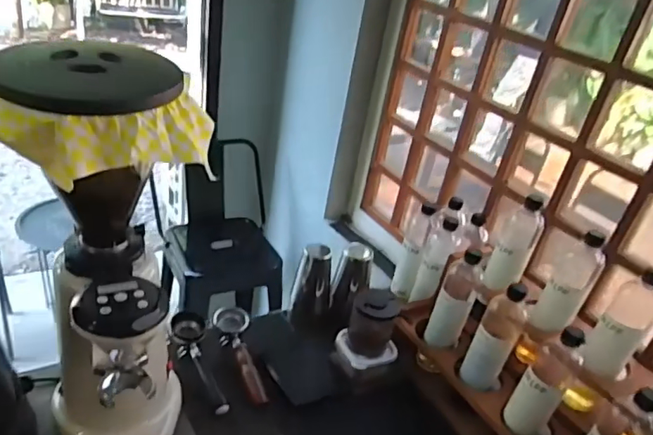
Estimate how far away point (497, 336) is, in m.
0.905
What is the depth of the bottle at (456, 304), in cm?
102.0
